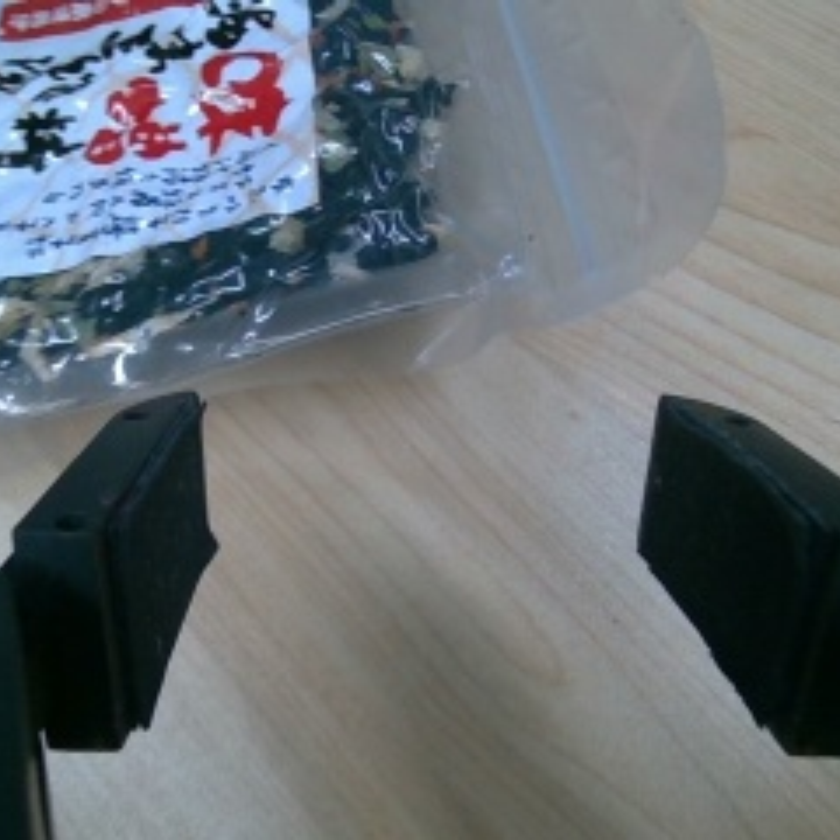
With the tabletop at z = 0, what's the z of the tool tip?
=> ~3.8 centimetres.
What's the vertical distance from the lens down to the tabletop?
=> ~14.3 centimetres.
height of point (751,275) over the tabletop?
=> ~0.0 centimetres.
